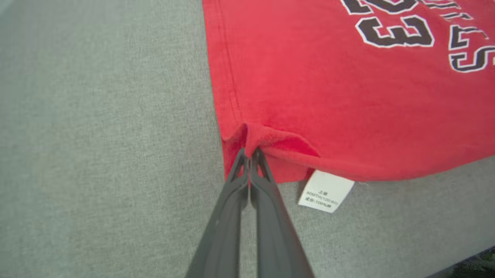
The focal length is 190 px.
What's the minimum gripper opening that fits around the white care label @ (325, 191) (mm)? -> Approx. 30 mm.
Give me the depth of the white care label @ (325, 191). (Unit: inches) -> Approx. 4.9 in.
